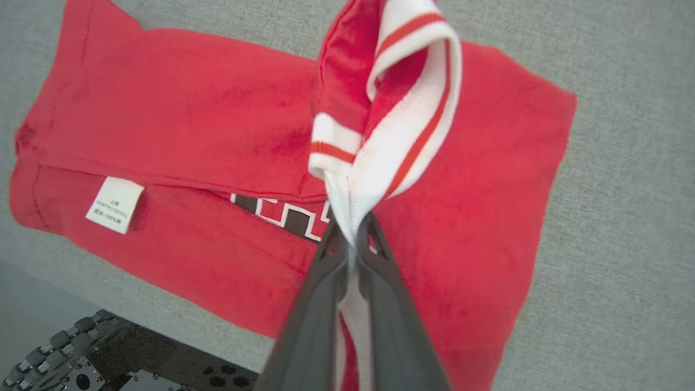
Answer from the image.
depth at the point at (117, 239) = 17.4 cm
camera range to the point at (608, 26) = 16.2 cm
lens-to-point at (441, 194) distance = 15.7 cm
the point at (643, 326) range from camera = 16.3 cm
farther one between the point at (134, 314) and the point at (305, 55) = the point at (134, 314)
